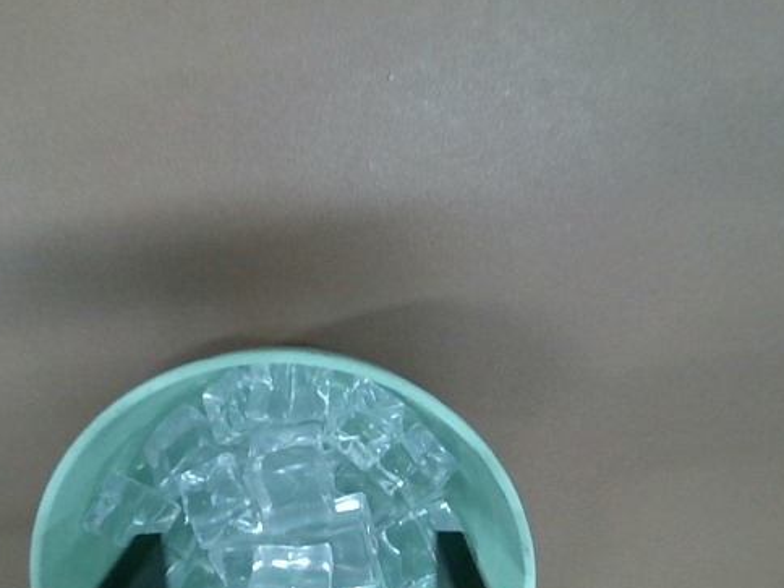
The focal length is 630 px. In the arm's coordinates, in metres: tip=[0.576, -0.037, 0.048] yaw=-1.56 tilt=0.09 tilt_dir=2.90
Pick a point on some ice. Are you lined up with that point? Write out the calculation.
Ice: pixel (279, 528)
Where the gripper would land: (306, 507)
Offset right in the picture ≈ -0.008 m
Offset up in the picture ≈ -0.008 m
Picture right, in the arm's axes = (cos(yaw), sin(yaw)) = (cos(-1.56), sin(-1.56)) = (0.011, -1.000)
Picture up, in the arm's axes = (-sin(yaw), cos(yaw)) = (1.000, 0.011)
Move = offset right × picture right + offset up × picture up = -0.008 × (0.011, -1.000) + (-0.008) × (1.000, 0.011) = (-0.008, 0.008) m
New position = tip + move = (0.576, -0.037) + (-0.008, 0.008) = (0.568, -0.029) m
Distance to move = √((-0.008)² + 0.008²) = 0.011 m
Lined up (within 0.02 m)? 0.011 < 0.02, so yes
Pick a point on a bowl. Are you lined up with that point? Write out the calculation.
Bowl: pixel (78, 507)
Where the gripper would land: (306, 507)
Offset right in the picture ≈ -0.062 m
Offset up in the picture ≈ 0.009 m
Picture right, in the arm's axes = (cos(yaw), sin(yaw)) = (cos(-1.56), sin(-1.56)) = (0.011, -1.000)
Picture up, in the arm's axes = (-sin(yaw), cos(yaw)) = (1.000, 0.011)
Move = offset right × picture right + offset up × picture up = -0.062 × (0.011, -1.000) + 0.009 × (1.000, 0.011) = (0.008, 0.062) m
New position = tip + move = (0.576, -0.037) + (0.008, 0.062) = (0.584, 0.025) m
Distance to move = √(0.008² + 0.062²) = 0.063 m
Lined up (within 0.02 m)? 0.063 ≥ 0.02, so no
